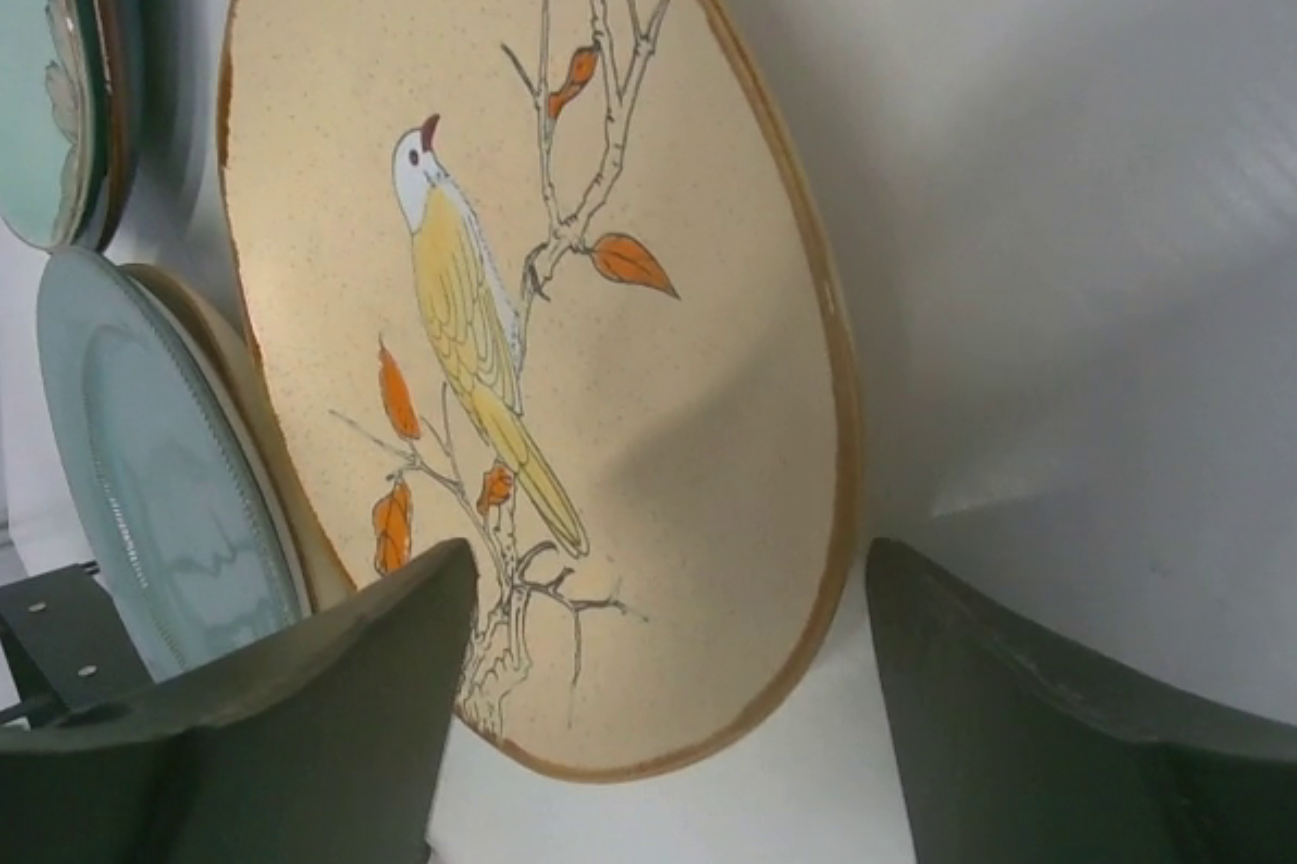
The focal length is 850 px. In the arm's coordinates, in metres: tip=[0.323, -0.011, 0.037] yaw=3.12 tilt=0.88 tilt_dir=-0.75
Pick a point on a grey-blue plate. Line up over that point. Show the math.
Grey-blue plate: at (175, 501)
Spot straight below the gripper: (720, 547)
Offset right in the picture ≈ -0.265 m
Offset up in the picture ≈ -0.056 m (measured in the arm's xy plane; from this camera angle, the point appears above the landing spot)
Picture right, in the arm's axes = (cos(yaw), sin(yaw)) = (cos(3.12), sin(3.12)) = (-1.000, 0.022)
Picture up, in the arm's axes = (-sin(yaw), cos(yaw)) = (-0.022, -1.000)
Move = offset right · picture right + offset up · picture up = -0.265 · (-1.000, 0.022) + (-0.056) · (-0.022, -1.000) = (0.266, 0.050) m
Target = tip + move = (0.323, -0.011) + (0.266, 0.050) = (0.589, 0.039) m
Distance to move = √(0.266² + 0.050²) = 0.271 m
Lined up before the move (within 0.02 m)? 0.271 ≥ 0.02, so no
